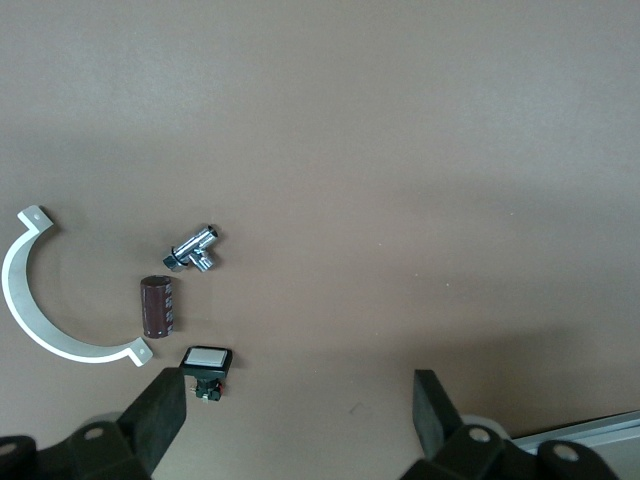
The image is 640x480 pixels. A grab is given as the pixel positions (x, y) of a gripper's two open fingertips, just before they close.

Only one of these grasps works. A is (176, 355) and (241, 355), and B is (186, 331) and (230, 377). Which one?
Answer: A

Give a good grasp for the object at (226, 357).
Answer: [[188, 374], [242, 371]]

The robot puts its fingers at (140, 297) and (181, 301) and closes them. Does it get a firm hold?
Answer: Yes

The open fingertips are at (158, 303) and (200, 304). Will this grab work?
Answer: No

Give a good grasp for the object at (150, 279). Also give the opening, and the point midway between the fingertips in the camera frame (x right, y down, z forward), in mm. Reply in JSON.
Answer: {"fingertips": [[140, 303], [183, 305]], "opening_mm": 47, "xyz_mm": [-174, 65, 416]}

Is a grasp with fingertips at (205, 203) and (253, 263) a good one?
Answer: No

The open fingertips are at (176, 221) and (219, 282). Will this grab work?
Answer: Yes

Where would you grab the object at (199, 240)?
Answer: [[181, 229], [216, 274]]

